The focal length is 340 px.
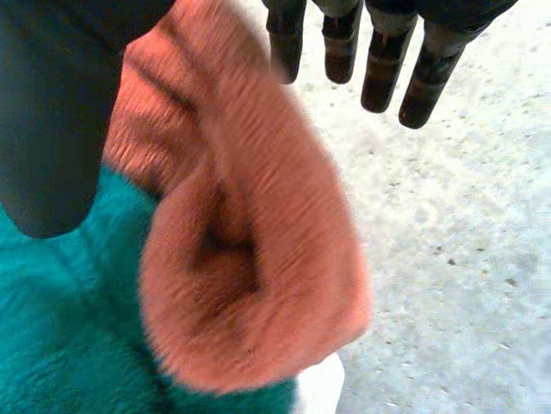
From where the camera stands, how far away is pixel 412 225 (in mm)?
484

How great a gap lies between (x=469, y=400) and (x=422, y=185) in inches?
11.47

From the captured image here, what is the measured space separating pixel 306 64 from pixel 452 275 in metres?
0.391

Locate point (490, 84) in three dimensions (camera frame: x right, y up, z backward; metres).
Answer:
(0.303, 0.167, -0.467)

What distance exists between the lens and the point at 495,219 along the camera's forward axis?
17.76 inches

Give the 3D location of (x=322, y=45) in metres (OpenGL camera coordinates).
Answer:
(0.081, 0.258, -0.550)

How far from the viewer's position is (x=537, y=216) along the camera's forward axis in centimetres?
43.7

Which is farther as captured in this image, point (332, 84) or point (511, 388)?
point (332, 84)

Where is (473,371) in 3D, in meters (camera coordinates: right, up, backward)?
(0.266, -0.221, -0.445)

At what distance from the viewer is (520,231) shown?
44.1 centimetres

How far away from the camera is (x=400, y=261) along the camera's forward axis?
1.590ft

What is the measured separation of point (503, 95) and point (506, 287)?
0.260 metres

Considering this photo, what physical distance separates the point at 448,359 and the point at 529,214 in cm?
21.9

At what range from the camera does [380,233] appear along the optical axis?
0.497m

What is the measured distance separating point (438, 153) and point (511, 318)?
0.775 ft

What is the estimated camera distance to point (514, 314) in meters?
0.435

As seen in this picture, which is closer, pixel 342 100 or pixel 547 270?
pixel 547 270

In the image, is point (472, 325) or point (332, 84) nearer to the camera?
point (472, 325)

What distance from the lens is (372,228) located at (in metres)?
0.501

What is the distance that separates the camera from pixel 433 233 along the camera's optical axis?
0.474 meters

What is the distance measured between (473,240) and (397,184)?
0.410 ft
